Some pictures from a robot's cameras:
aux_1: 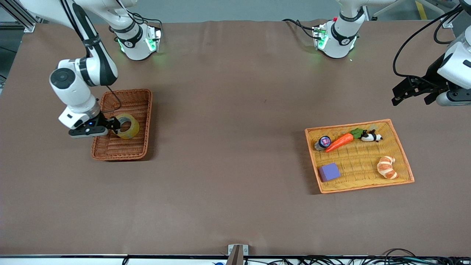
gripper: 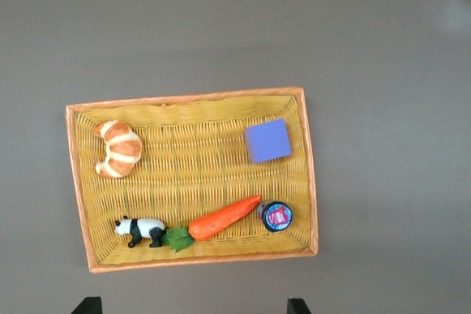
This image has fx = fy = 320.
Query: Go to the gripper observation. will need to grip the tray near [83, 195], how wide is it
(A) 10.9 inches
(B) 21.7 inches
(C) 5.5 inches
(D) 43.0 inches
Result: A
